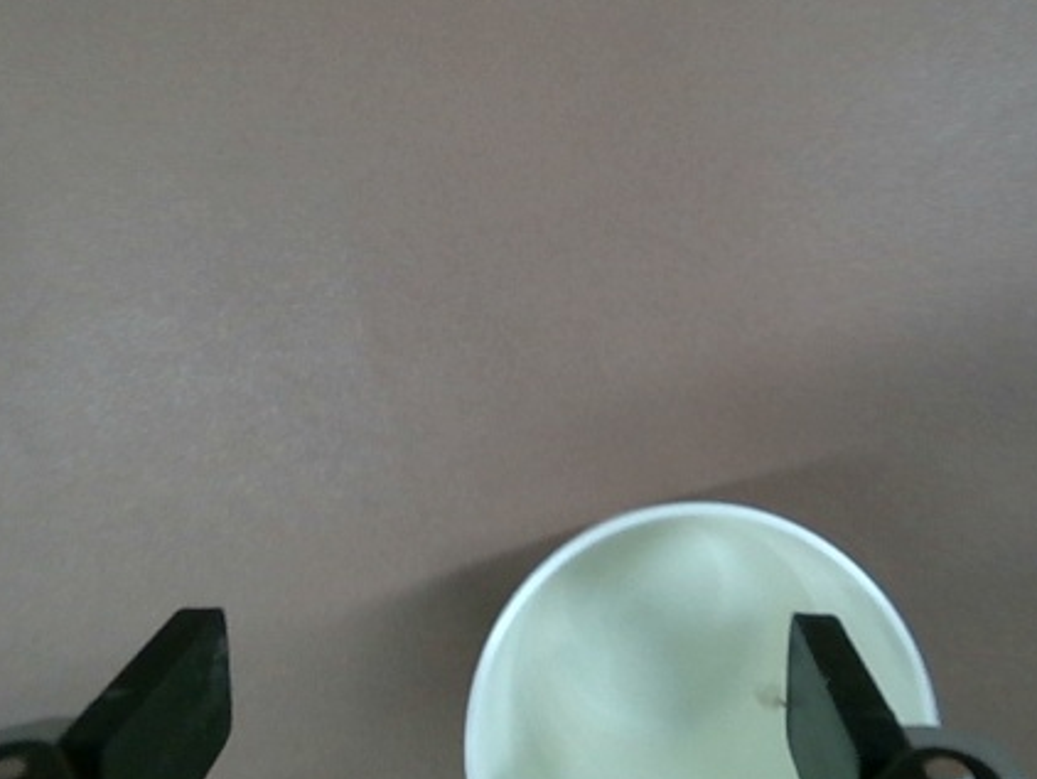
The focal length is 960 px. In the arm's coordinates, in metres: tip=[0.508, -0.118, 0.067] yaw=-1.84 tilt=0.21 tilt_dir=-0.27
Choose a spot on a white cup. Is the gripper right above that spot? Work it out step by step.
White cup: at (622, 745)
Going straight down, the gripper lands at: (520, 621)
Offset right in the picture ≈ 0.023 m
Offset up in the picture ≈ -0.034 m
Picture right, in the arm's axes = (cos(yaw), sin(yaw)) = (cos(-1.84), sin(-1.84)) = (-0.266, -0.964)
Picture up, in the arm's axes = (-sin(yaw), cos(yaw)) = (0.964, -0.266)
Move = offset right × picture right + offset up × picture up = 0.023 × (-0.266, -0.964) + (-0.034) × (0.964, -0.266) = (-0.039, -0.013) m
New position = tip + move = (0.508, -0.118) + (-0.039, -0.013) = (0.469, -0.131) m
Distance to move = √((-0.039)² + (-0.013)²) = 0.041 m
Lined up (within 0.02 m)? 0.041 ≥ 0.02, so no
